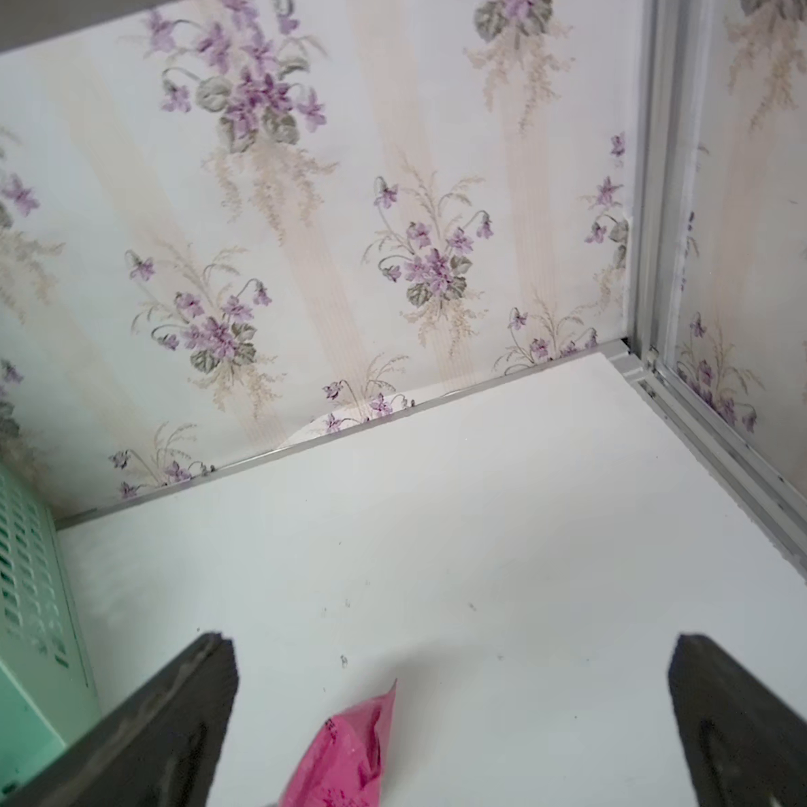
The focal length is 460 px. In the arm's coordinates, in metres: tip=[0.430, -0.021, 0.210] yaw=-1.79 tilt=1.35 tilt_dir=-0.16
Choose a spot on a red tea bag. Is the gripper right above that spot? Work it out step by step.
Red tea bag: pixel (341, 767)
Spot straight below the gripper: below the picture
Offset right in the picture ≈ -0.085 m
Offset up in the picture ≈ 0.023 m
Picture right, in the arm's axes = (cos(yaw), sin(yaw)) = (cos(-1.79), sin(-1.79)) = (-0.217, -0.976)
Picture up, in the arm's axes = (-sin(yaw), cos(yaw)) = (0.976, -0.217)
Move = offset right × picture right + offset up × picture up = -0.085 × (-0.217, -0.976) + 0.023 × (0.976, -0.217) = (0.041, 0.078) m
Goal = tip + move = (0.430, -0.021) + (0.041, 0.078) = (0.471, 0.057) m
Distance to move = √(0.041² + 0.078²) = 0.088 m
Lined up (within 0.02 m)? 0.088 ≥ 0.02, so no
